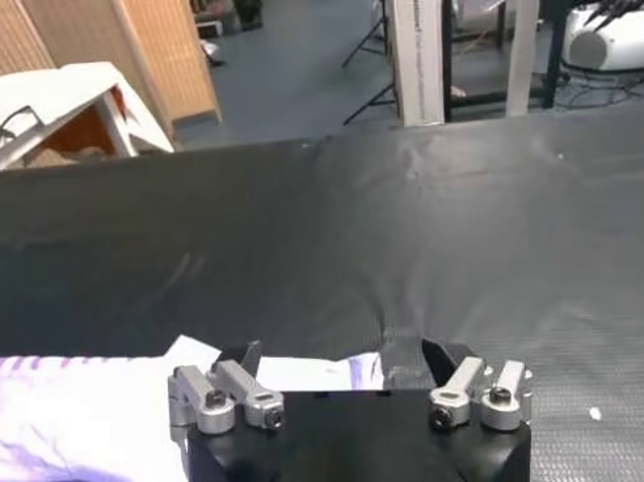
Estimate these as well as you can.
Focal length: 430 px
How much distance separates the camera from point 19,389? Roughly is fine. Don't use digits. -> Twenty-nine centimetres
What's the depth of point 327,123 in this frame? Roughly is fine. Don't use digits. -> Two hundred fifty-six centimetres
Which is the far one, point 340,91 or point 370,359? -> Point 340,91
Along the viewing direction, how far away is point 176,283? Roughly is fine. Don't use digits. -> Thirty-nine centimetres
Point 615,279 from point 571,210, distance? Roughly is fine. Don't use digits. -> Eight centimetres
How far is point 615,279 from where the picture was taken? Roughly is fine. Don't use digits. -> Thirty-one centimetres
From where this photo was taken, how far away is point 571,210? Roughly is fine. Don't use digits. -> Thirty-seven centimetres
